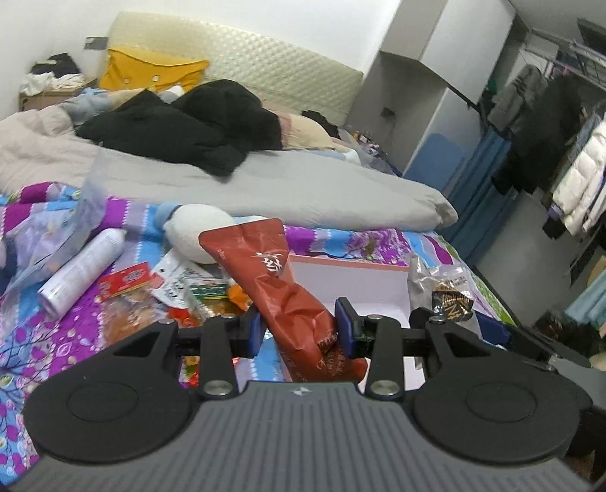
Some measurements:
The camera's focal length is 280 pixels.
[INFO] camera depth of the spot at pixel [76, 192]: 46.7 cm
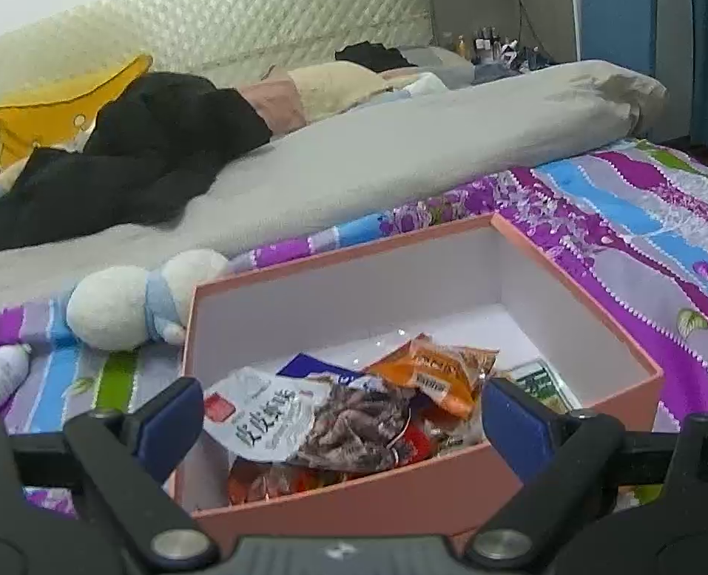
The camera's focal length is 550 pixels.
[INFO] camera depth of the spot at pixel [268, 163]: 104.6 cm
